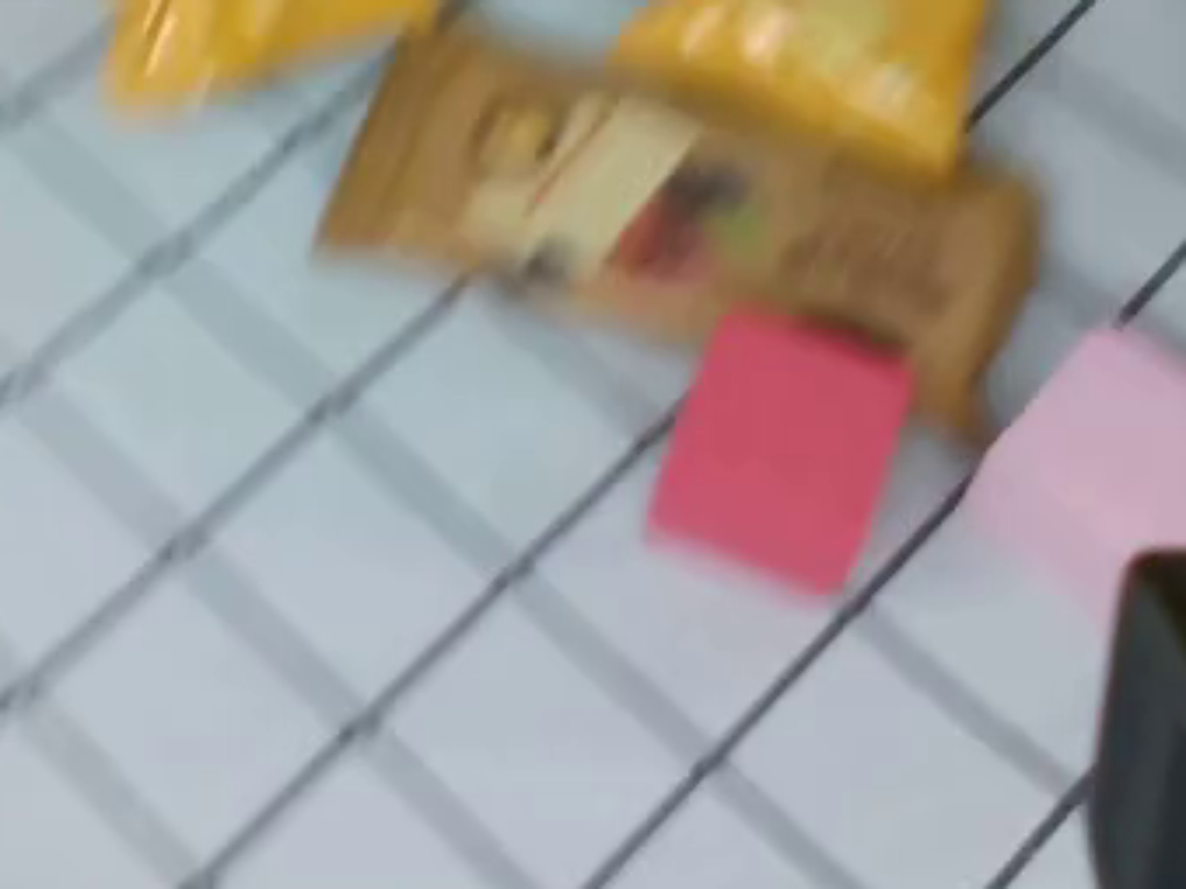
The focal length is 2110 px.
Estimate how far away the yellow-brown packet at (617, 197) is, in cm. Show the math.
True size ~ 13.2 cm
Edge pixels: (365, 124), (1013, 314)
Size in pixels = sqrt((1013 - 365)**2 + (314 - 124)**2) = 675 px
Depth = focal length * true size / size in pixels = 2110 * 13.2 / 675 = 41.3 cm
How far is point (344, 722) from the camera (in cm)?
38.9
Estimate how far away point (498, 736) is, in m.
0.387
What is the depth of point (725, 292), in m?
0.405
